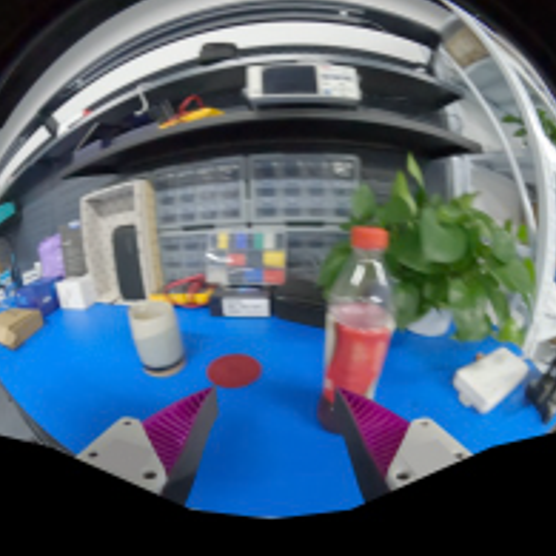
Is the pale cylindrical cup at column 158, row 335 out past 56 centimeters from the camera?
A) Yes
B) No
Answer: B
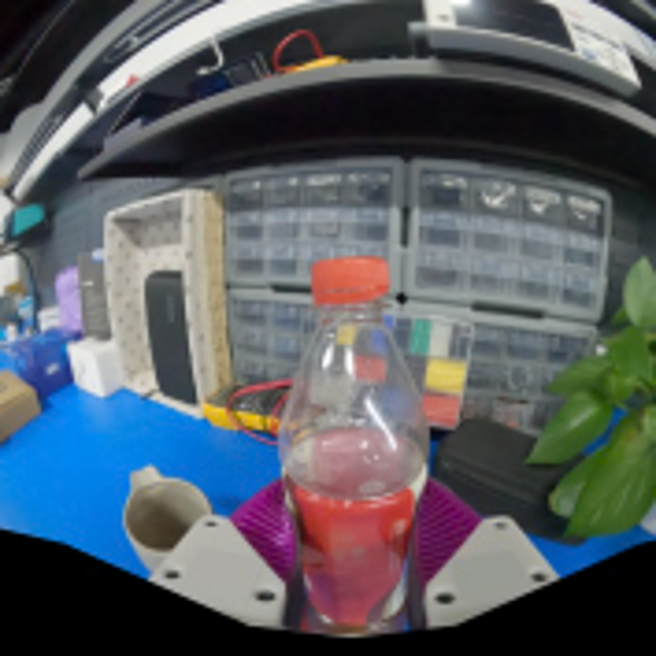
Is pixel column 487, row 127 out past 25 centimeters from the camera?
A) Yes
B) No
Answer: A
